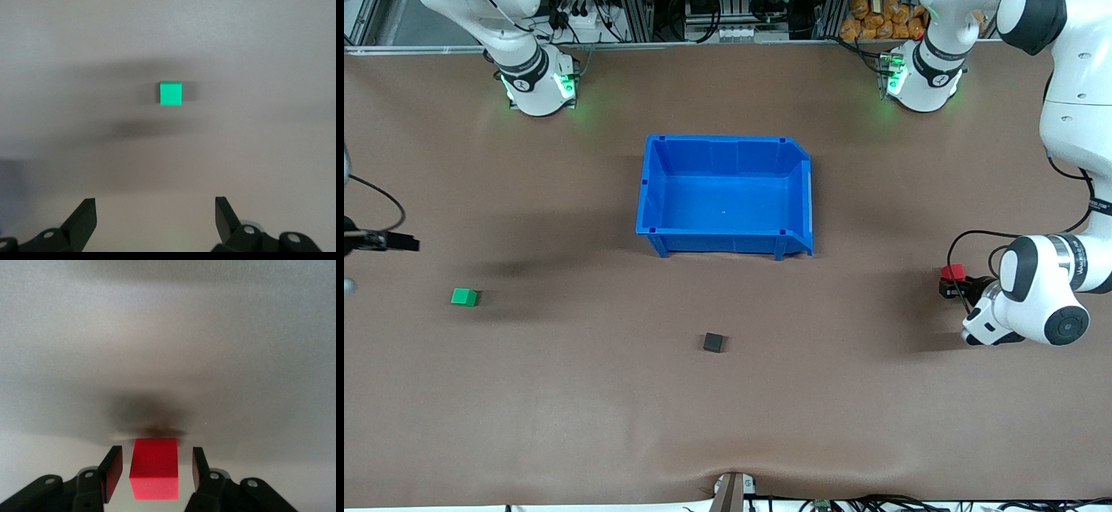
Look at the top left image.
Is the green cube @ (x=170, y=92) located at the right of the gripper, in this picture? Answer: yes
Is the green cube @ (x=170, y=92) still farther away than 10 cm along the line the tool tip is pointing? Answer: yes
